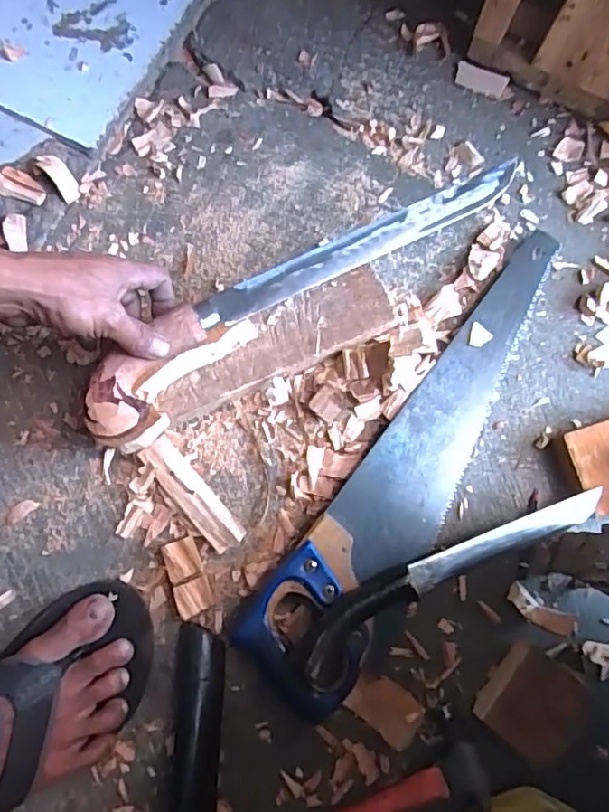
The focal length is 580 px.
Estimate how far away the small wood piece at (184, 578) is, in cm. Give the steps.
Edge pixels: (177, 540), (198, 615)
Physical size: about 6.7 cm
Apparent size = sqrt((198 - 177)^2 + (615 - 540)^2) = 78 px
Distance = focal length * physical size / apparent size = 580 * 6.7 / 78 = 49.8 cm
